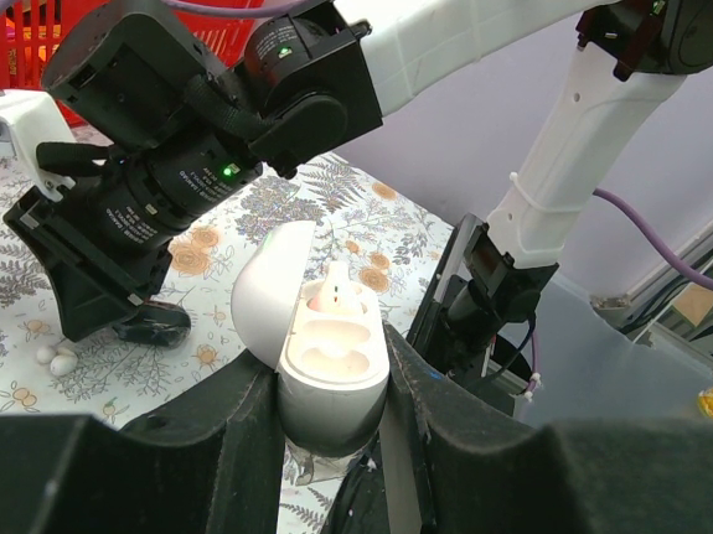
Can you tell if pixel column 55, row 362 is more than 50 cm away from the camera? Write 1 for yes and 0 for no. 0
